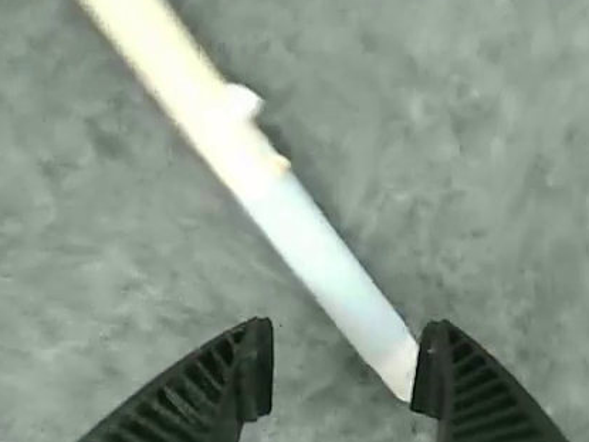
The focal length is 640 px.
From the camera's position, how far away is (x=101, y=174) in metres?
0.136

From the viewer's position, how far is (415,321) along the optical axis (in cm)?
14.8

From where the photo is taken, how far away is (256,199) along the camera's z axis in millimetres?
128

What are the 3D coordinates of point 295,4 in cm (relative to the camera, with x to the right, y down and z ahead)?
(0.0, -4.4, 13.2)

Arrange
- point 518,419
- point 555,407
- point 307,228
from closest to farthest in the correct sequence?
1. point 518,419
2. point 307,228
3. point 555,407

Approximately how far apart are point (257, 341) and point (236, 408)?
0.50 inches

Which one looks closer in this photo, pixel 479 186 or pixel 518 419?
pixel 518 419

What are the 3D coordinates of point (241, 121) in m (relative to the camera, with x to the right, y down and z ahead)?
(-0.010, -0.019, 0.126)

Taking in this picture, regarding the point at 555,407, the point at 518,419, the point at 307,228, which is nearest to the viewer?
the point at 518,419

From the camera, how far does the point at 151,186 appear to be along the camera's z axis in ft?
0.450

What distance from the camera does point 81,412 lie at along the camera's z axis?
147mm

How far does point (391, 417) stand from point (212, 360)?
0.057m

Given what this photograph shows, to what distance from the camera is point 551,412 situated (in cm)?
15.5

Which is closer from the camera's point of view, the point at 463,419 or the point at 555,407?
the point at 463,419

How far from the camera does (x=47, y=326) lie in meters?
0.142

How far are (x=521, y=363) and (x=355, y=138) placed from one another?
0.224ft

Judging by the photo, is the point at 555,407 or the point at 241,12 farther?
the point at 555,407

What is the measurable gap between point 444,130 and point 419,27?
0.022m

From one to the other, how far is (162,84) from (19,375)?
7.3 centimetres

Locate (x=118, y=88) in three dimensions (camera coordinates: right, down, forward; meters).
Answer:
(-0.035, -0.027, 0.133)

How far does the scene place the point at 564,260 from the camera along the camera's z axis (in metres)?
0.147

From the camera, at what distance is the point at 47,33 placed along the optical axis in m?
0.130

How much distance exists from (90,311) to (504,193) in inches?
3.76
